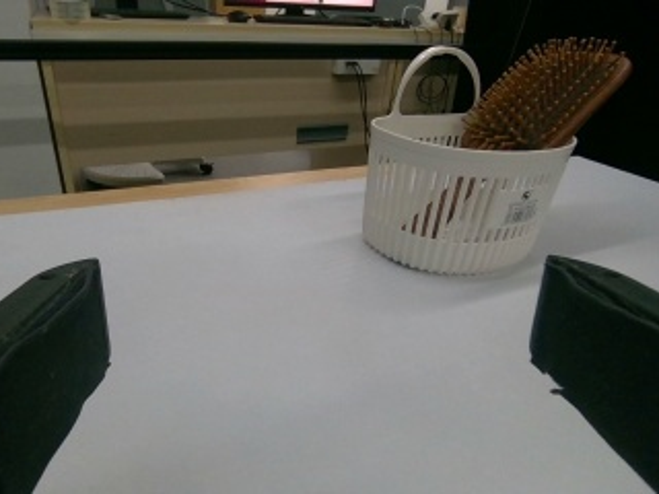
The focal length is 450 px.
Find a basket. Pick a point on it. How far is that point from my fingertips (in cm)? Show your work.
Where the fingertips would meet: pixel (310, 276), depth ≈ 11.4 cm
Basket: pixel (458, 200), depth ≈ 31.1 cm
Ahead = object depth - fingertip depth = 31.1 - 11.4 = 19.7 cm
Right of the fingertips ≈ 12.0 cm
Down from the fingertips ≈ -4.0 cm
Straight-line distance = √(ahead² + right² + down²) = √(19.7² + 12.0² + (-4.0)²) = 23.4 cm
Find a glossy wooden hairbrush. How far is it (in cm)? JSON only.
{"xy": [536, 106], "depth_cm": 35.3}
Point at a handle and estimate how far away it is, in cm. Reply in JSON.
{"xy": [437, 50], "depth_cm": 36.6}
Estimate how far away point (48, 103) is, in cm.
126.4
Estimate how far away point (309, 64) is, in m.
1.51
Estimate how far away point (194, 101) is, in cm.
143.5
